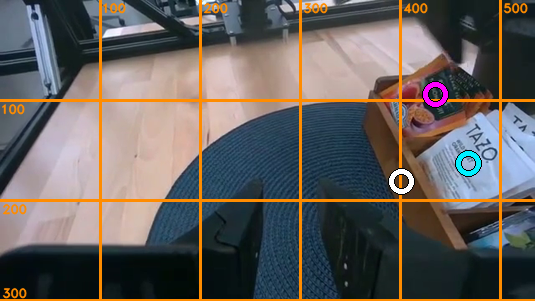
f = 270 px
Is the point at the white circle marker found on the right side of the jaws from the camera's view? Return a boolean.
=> true
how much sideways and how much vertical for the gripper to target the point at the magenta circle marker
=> right: 14.1 cm; up: 1.6 cm
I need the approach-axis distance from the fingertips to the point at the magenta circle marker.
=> 15.1 cm
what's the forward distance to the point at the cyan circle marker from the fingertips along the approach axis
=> 9.1 cm
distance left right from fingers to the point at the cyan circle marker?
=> right: 14.1 cm
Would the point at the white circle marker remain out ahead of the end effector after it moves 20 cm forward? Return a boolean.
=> false
